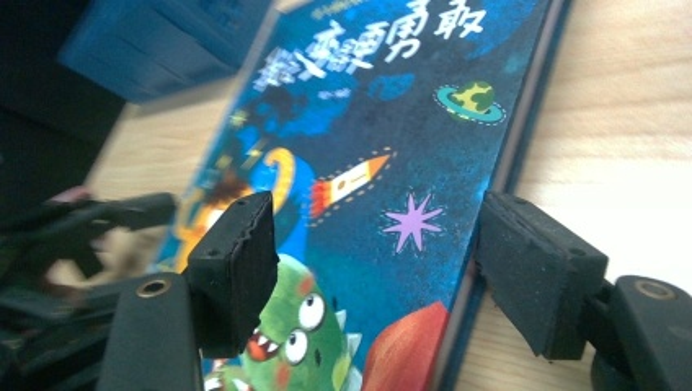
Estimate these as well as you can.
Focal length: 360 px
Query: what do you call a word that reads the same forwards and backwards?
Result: a palindrome
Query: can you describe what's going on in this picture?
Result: a dark gripper is reaching around a blue children's book with a cartoon space design on its cover. the book is on a light wood-grain surface, and there's a blurry blue object in the background.
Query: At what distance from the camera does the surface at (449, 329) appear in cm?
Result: The depth is 8.7 centimeters.
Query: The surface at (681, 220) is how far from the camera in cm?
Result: Estimated at 9.2 centimeters.
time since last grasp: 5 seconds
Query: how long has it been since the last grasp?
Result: 5 seconds
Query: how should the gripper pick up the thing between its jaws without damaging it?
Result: close gently on both edges and keep it level so the cover doesn't get bent or scratched.
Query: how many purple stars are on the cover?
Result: there's one purple star.
